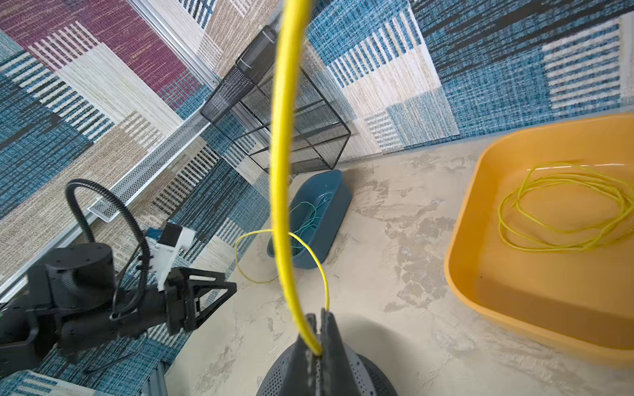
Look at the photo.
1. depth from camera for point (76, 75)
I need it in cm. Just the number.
60.8
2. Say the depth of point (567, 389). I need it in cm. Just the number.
20.5
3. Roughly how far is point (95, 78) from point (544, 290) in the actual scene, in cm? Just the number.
100.7
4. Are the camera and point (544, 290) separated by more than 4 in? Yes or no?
yes
